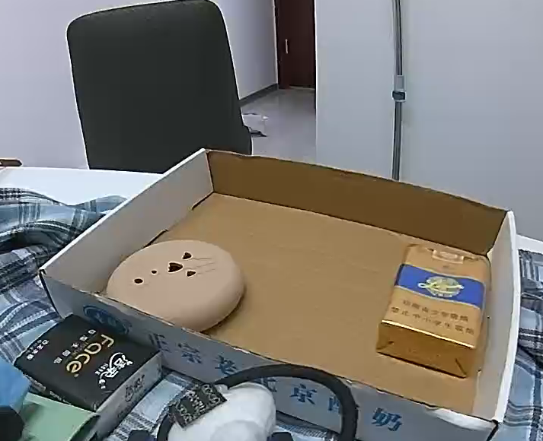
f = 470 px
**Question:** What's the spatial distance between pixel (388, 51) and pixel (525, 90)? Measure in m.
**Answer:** 0.388

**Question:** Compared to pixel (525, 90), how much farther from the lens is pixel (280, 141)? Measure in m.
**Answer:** 1.878

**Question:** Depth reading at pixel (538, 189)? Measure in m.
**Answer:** 1.191

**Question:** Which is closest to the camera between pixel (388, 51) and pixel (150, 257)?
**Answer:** pixel (150, 257)

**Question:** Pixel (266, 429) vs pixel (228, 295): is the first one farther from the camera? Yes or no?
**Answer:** No

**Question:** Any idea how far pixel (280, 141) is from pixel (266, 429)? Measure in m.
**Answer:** 2.928

